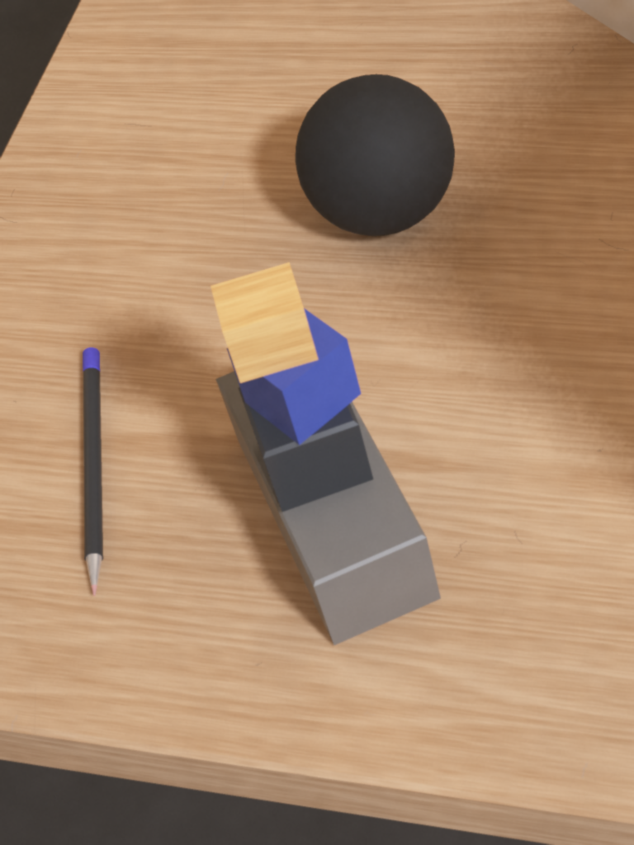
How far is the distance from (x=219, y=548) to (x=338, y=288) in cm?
13.4

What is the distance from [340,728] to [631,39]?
0.364 m

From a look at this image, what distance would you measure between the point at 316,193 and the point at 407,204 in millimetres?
38

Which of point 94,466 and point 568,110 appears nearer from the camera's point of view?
point 94,466

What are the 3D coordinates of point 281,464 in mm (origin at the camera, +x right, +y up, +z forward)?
(-12, -14, 532)

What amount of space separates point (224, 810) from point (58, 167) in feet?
2.975

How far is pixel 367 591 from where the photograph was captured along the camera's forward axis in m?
0.545

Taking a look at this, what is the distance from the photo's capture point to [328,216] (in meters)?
0.662

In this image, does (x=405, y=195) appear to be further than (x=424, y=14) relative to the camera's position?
No

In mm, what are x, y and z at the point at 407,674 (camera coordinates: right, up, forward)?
(31, -87, 550)

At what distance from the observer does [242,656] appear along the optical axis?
56.7 cm

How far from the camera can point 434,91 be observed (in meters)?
0.737

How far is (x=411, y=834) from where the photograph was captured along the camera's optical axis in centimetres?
146.6

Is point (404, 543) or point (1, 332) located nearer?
point (404, 543)

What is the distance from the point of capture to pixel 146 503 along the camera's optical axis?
61.8cm

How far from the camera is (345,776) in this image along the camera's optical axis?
0.532 metres

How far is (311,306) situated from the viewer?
66.7 cm
